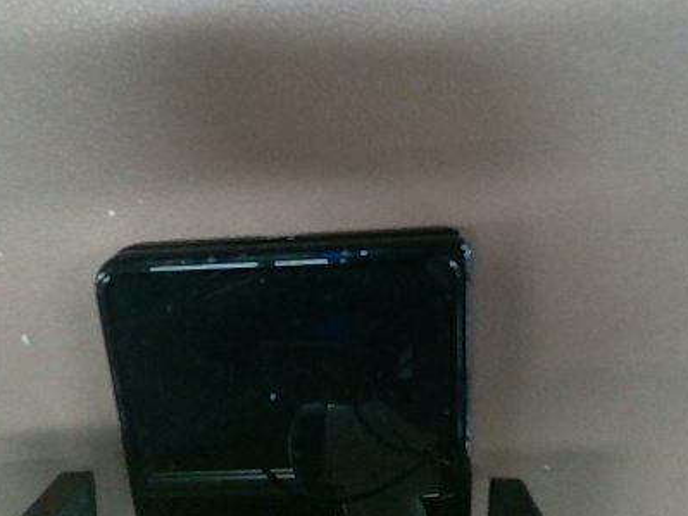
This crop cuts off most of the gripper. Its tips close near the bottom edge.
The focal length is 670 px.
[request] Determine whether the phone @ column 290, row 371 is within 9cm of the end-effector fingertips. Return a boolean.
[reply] True
